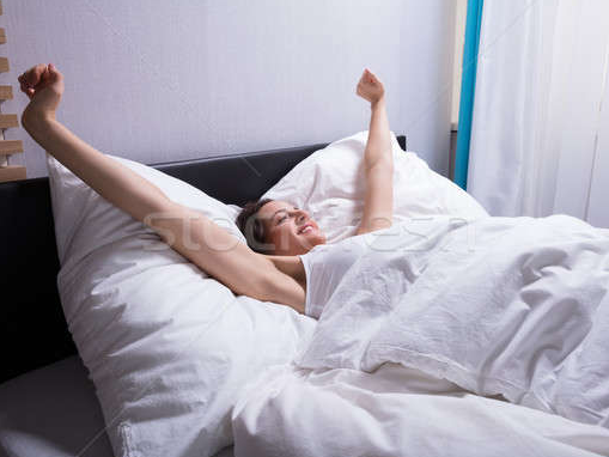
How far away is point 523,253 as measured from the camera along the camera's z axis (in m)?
0.80

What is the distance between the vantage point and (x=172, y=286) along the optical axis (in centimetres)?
87

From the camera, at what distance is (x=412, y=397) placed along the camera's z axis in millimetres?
638

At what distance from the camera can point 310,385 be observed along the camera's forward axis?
747 mm

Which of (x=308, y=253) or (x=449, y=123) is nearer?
(x=308, y=253)

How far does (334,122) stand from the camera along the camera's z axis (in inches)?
73.1

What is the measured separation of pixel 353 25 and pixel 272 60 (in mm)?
489

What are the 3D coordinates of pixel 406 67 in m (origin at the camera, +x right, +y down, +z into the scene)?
(0.47, -0.75, 2.17)

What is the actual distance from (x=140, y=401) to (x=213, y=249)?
1.12 ft

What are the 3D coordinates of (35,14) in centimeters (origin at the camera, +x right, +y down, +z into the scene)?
(-57, -45, 100)

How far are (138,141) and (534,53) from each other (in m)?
1.74

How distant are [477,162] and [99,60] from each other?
5.80ft

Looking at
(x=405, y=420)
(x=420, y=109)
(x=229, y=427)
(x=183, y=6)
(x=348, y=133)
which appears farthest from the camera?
(x=420, y=109)

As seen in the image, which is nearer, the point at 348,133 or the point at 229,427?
the point at 229,427

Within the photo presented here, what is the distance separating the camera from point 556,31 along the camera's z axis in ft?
6.48

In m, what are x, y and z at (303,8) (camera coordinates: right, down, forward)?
(0.00, -0.77, 1.64)

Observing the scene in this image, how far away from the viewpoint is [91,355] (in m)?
0.82

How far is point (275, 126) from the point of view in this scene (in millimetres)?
1615

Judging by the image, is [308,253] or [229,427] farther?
[308,253]

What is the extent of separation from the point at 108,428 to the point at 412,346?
0.49m

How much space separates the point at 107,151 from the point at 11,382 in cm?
56

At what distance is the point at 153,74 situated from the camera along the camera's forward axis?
123 cm

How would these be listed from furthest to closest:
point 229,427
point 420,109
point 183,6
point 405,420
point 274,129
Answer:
point 420,109
point 274,129
point 183,6
point 229,427
point 405,420
